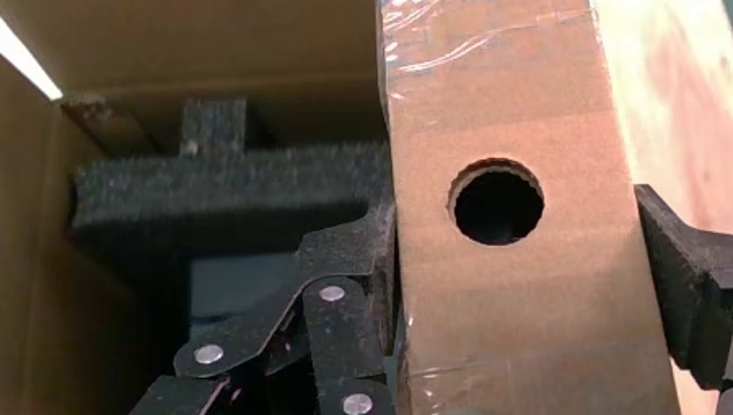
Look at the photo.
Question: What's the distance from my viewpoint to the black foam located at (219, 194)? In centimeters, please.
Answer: 45.3 centimeters

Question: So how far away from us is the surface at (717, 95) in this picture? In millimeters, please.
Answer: 1125 millimeters

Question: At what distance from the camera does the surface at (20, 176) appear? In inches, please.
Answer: 16.7 inches

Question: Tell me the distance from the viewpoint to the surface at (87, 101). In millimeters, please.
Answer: 481 millimeters

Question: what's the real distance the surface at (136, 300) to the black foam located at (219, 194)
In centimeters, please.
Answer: 14.6 centimeters

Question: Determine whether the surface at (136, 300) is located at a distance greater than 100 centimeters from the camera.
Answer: no

